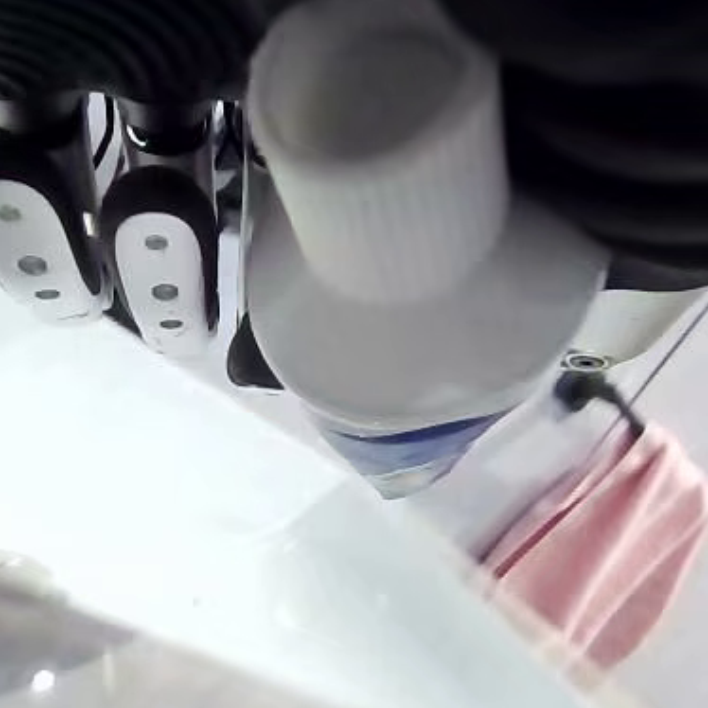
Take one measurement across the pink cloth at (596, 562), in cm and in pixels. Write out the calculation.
Actual size ≈ 26.6 cm
Opposite edges: (545, 618), (690, 460)
Size in pixels = √((690 - 545)² + (618 - 460)²) = 214 px
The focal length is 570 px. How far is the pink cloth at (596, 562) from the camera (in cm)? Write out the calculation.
Depth = focal length · actual size / size in pixels = 570 · 26.6 / 214 = 70.9 cm
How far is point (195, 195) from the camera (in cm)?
8.8
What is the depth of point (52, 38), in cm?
6.4
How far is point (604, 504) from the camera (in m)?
0.686
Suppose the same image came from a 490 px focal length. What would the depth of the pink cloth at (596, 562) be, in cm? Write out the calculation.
Depth = focal length · actual size / size in pixels = 490 · 26.6 / 214 = 60.9 cm
